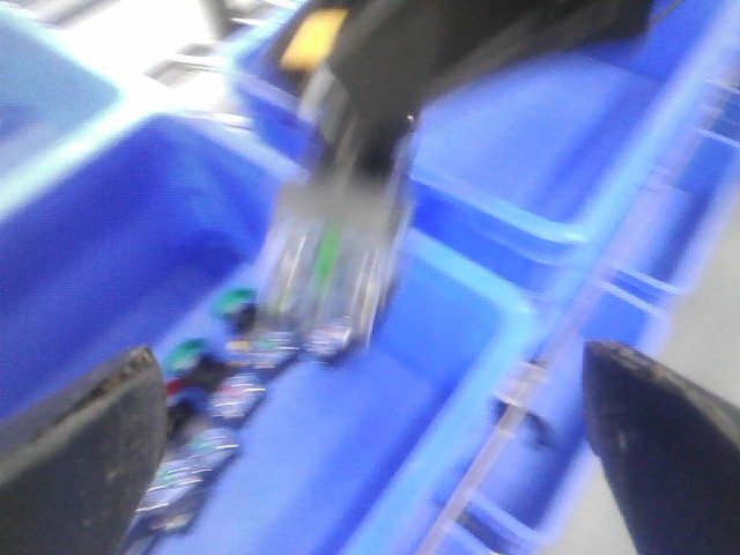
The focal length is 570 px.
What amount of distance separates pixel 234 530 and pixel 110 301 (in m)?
0.209

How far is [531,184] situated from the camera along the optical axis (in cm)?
57.6

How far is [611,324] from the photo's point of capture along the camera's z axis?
3.270 feet

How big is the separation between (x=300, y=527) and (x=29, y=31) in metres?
0.477

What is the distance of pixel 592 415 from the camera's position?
0.094 m

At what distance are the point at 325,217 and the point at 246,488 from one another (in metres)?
0.314

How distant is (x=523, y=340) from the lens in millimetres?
301

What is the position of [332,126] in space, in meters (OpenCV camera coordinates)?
(-0.010, -0.032, 0.147)

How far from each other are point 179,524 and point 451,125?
1.518 feet

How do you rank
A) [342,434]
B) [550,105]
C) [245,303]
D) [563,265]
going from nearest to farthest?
1. [563,265]
2. [342,434]
3. [245,303]
4. [550,105]

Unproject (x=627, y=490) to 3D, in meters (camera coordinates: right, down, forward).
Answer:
(0.039, 0.036, 0.087)

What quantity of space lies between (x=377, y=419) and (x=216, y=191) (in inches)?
8.80

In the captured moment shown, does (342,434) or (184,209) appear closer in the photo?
(342,434)

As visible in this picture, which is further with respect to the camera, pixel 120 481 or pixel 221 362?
pixel 221 362

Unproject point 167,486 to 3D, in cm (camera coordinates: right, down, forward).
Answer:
(-13.1, 15.0, 36.6)

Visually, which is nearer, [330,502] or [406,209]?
[406,209]

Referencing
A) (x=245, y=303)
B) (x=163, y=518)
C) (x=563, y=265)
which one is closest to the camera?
(x=563, y=265)

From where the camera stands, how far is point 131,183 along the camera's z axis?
43.6 cm

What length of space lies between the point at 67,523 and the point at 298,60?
0.374ft

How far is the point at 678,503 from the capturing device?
0.253 ft

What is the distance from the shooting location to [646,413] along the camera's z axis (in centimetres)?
8.1

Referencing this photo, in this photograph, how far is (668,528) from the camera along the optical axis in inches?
3.12

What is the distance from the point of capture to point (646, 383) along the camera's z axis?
81 mm
